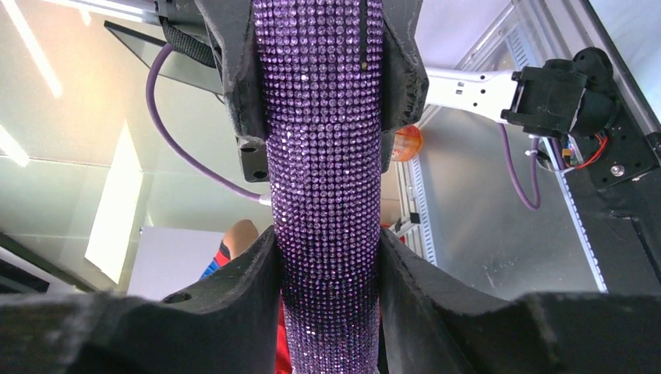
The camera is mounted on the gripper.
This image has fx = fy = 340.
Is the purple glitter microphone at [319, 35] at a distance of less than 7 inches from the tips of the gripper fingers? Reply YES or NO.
YES
